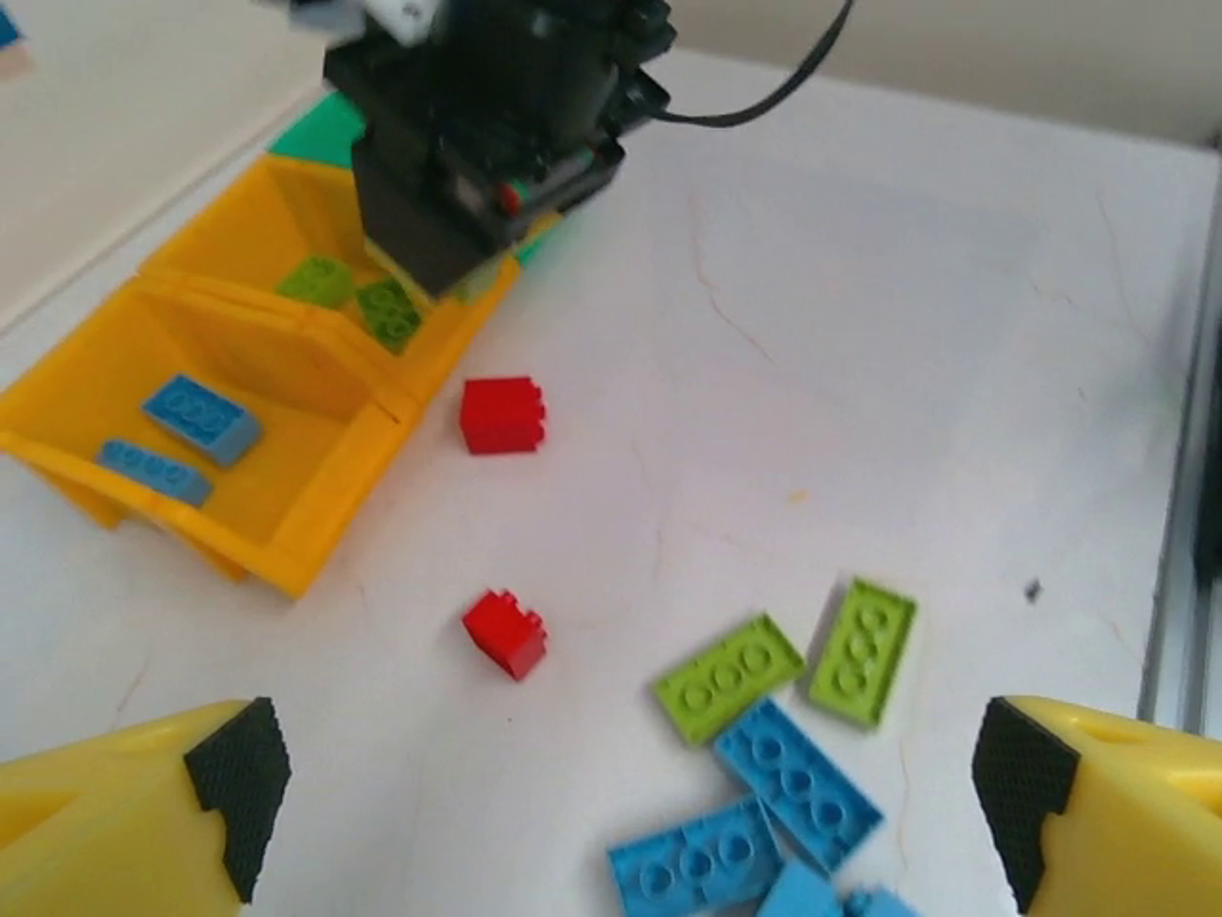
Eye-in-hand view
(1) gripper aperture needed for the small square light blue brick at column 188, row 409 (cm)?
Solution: 3.2
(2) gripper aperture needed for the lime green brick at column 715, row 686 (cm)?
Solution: 3.0
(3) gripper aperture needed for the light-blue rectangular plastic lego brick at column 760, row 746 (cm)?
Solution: 3.0
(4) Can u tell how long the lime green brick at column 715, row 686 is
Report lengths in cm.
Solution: 6.3
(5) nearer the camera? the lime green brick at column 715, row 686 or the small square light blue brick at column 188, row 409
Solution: lime green brick
